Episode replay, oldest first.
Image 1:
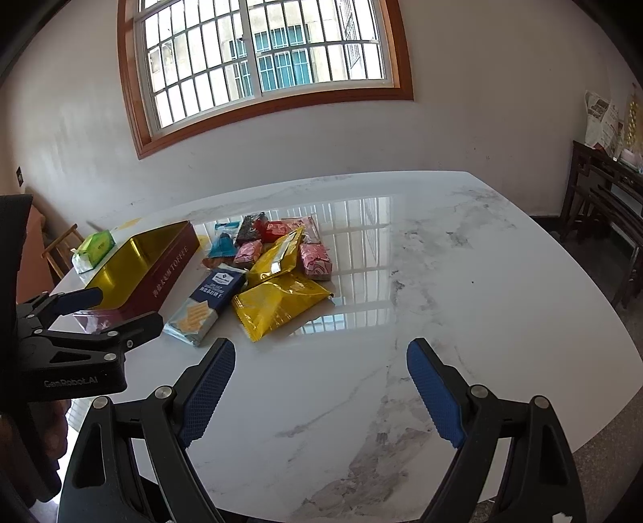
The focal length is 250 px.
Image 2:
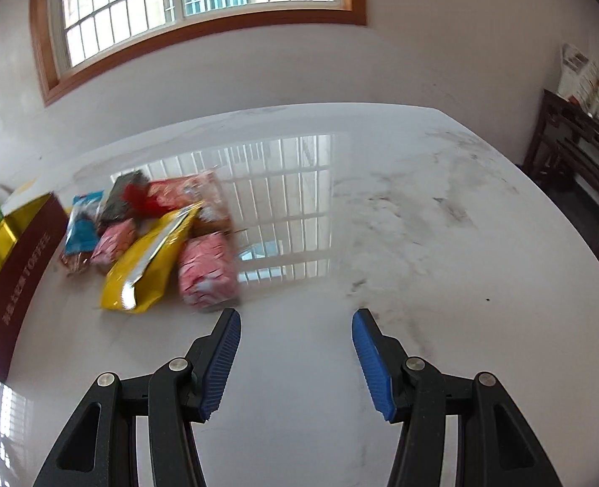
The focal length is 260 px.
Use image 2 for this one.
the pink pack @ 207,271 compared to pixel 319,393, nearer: pixel 319,393
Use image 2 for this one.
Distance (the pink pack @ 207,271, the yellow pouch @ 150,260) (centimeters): 4.1
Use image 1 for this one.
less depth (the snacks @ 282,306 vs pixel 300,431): pixel 300,431
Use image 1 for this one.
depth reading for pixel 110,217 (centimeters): 124.1
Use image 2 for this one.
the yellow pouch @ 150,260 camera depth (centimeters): 14.4
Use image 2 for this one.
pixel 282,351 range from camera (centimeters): 13.5
